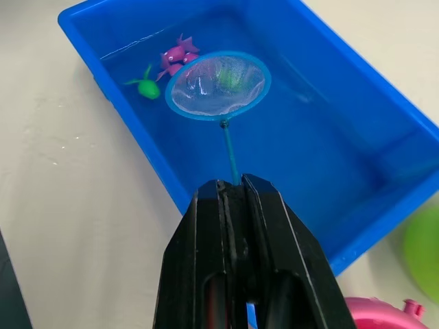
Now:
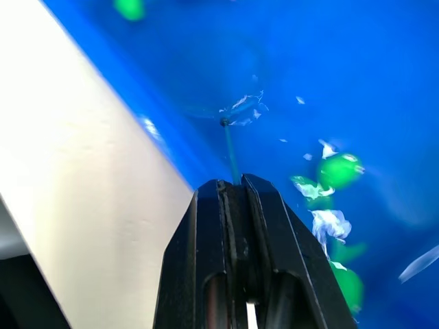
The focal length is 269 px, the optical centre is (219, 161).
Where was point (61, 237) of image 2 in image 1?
[37, 224]
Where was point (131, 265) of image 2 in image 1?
[95, 252]
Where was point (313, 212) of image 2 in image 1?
hidden
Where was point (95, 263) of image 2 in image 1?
[63, 248]
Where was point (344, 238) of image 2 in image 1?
hidden
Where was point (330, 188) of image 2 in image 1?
hidden
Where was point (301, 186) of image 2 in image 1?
hidden
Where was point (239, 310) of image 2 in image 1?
on the gripper
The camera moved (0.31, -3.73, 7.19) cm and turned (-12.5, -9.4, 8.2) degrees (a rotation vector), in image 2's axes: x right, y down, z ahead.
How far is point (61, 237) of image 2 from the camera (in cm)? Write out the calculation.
In image 1: (37, 224)
Lens distortion: small
Without the rotation = (37, 224) rotated by (12.5, 9.4, -8.2) degrees = (105, 181)
Disparity in y = 181 - 237 = -56 px
Pixels from centre = 181 - 161 = 20 px
Depth = (focal length · move down - pixels from centre · move ahead) / disparity = (269 · (-3.73) - 20 · 7.19) / (-56) = (-1003.37 - 143.8) / (-56) = -1147.17 / (-56) = 20.5 cm
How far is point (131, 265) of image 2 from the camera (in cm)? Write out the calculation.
In image 1: (95, 252)
Lens distortion: small
Without the rotation = (95, 252) rotated by (12.5, 9.4, -8.2) degrees = (158, 199)
Disparity in y = 199 - 265 = -66 px
Pixels from centre = 199 - 161 = 38 px
Depth = (focal length · move down - pixels from centre · move ahead) / disparity = (269 · (-3.73) - 38 · 7.19) / (-66) = (-1003.37 - 273.22) / (-66) = -1276.59 / (-66) = 19.3 cm
